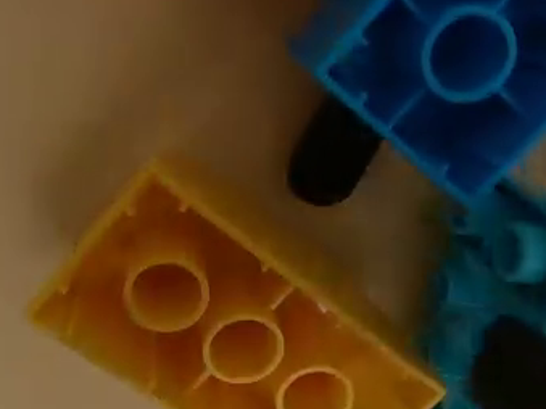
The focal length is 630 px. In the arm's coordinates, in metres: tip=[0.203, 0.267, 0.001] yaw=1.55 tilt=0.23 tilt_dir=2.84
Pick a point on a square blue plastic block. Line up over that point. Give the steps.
Square blue plastic block: at (469, 55)
Spot straight below the gripper: (197, 313)
Offset right in the picture ≈ 0.041 m
Offset up in the picture ≈ 0.044 m
Picture right, in the arm's axes = (cos(yaw), sin(yaw)) = (cos(1.55), sin(1.55)) = (0.021, 1.000)
Picture up, in the arm's axes = (-sin(yaw), cos(yaw)) = (-1.000, 0.021)
Move = offset right × picture right + offset up × picture up = 0.041 × (0.021, 1.000) + 0.044 × (-1.000, 0.021) = (-0.043, 0.042) m
Target = tip + move = (0.203, 0.267) + (-0.043, 0.042) = (0.160, 0.309) m
Length of the move = √((-0.043)² + 0.042²) = 0.060 m
Already lined up (within 0.02 m)? 0.060 ≥ 0.02, so no
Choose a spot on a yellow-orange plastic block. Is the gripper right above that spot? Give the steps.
Yellow-orange plastic block: at (247, 347)
Spot straight below the gripper: (197, 313)
Offset right in the picture ≈ 0.008 m
Offset up in the picture ≈ -0.009 m
Picture right, in the arm's axes = (cos(yaw), sin(yaw)) = (cos(1.55), sin(1.55)) = (0.021, 1.000)
Picture up, in the arm's axes = (-sin(yaw), cos(yaw)) = (-1.000, 0.021)
Move = offset right × picture right + offset up × picture up = 0.008 × (0.021, 1.000) + (-0.009) × (-1.000, 0.021) = (0.009, 0.008) m
Target = tip + move = (0.203, 0.267) + (0.009, 0.008) = (0.212, 0.275) m
Length of the move = √(0.009² + 0.008²) = 0.012 m
Lined up (within 0.02 m)? 0.012 < 0.02, so yes
